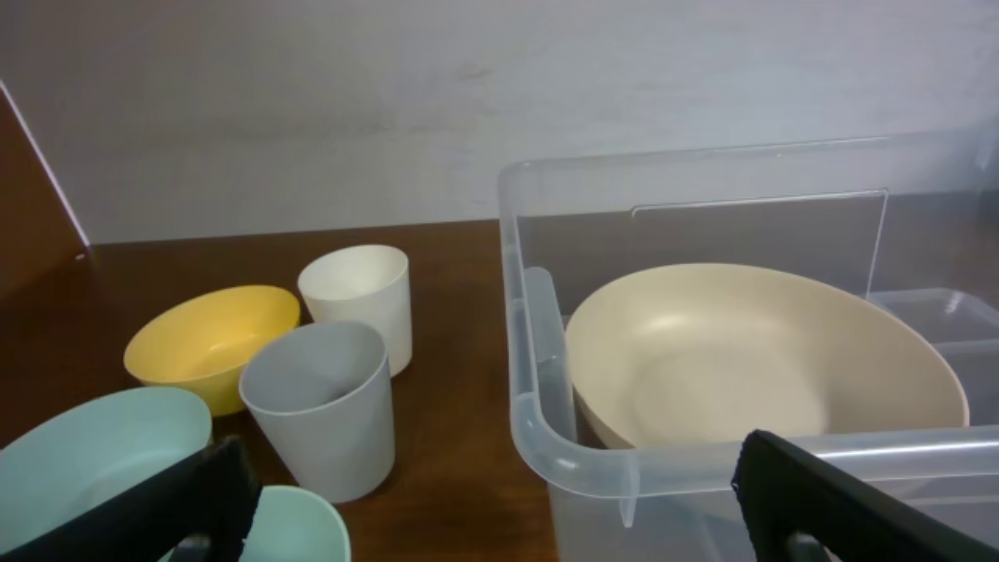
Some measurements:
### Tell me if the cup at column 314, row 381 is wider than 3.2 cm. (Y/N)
Y.

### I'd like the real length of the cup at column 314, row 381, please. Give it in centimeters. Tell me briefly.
Around 9.9 cm long.

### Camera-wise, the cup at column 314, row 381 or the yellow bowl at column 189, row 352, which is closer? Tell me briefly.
The cup is closer to the camera.

